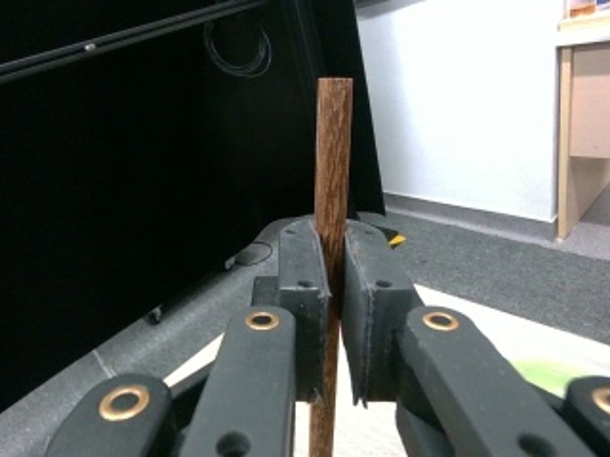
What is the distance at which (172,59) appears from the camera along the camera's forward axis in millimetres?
1376

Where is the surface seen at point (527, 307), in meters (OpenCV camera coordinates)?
(0.669, 0.239, 1.265)

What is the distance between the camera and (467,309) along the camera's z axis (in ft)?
1.720

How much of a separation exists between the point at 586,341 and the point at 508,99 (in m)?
1.156

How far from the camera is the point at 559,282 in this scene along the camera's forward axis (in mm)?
1318

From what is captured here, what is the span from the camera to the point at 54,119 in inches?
47.11

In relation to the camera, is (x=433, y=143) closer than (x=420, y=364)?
No

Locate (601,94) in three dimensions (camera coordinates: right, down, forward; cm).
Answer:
(85.3, -38.8, 121.1)

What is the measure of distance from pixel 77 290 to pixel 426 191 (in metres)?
1.442

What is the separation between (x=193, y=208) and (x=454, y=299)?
4.057 feet

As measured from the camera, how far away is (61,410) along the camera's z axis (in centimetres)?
134.3

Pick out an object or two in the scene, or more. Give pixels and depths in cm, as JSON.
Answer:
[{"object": "brown wooden chopstick", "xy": [332, 172], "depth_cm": 9.4}]

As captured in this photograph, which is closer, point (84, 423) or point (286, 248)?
point (84, 423)

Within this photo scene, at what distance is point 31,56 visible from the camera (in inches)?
43.23

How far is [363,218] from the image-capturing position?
197.3cm

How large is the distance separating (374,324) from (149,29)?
142.8cm

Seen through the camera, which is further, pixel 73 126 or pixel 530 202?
pixel 530 202

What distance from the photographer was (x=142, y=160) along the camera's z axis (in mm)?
1410
